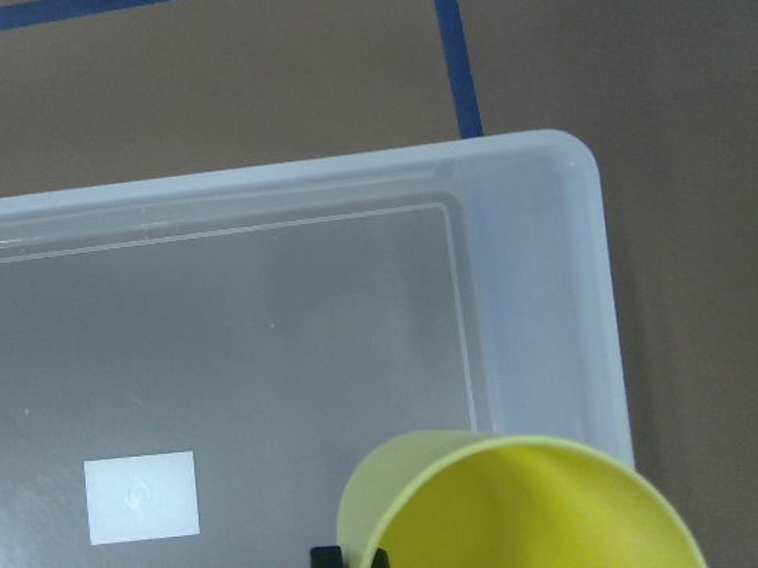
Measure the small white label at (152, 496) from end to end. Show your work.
True size: about 4.5 cm
Edges: (88, 503), (194, 493)
Size in pixels = sqrt((194 - 88)^2 + (503 - 493)^2) = 106 px
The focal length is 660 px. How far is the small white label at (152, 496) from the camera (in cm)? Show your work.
Depth = focal length * true size / size in pixels = 660 * 4.5 / 106 = 28.0 cm
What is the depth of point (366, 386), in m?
0.283
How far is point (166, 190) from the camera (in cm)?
17.9
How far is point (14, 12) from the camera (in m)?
0.279
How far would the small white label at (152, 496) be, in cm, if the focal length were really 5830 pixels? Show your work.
Depth = focal length * true size / size in pixels = 5830 * 4.5 / 106 = 247.5 cm
